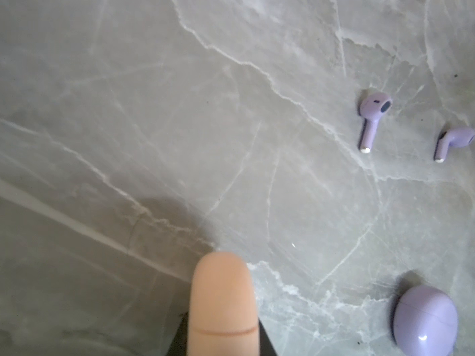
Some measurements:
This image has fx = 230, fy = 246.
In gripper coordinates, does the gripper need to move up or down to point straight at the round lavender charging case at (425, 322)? down
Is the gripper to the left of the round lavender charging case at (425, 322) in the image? yes
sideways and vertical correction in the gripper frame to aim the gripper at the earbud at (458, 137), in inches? 7 in to the right, 2 in up
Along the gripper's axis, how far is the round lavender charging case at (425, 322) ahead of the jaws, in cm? approx. 3 cm
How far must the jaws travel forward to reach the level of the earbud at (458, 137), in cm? approx. 11 cm
